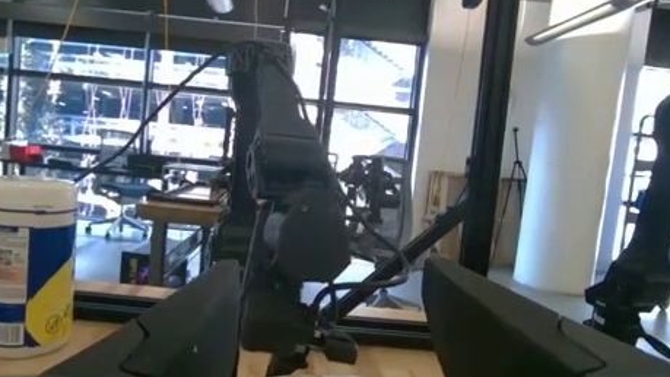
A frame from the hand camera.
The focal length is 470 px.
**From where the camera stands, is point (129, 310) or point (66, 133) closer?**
Point (129, 310).

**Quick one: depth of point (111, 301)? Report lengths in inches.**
Approximately 28.2 in.

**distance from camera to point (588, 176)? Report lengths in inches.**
Approximately 166.3 in.

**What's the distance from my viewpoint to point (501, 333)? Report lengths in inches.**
Approximately 3.0 in.

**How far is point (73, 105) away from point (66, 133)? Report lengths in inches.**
Approximately 10.9 in.

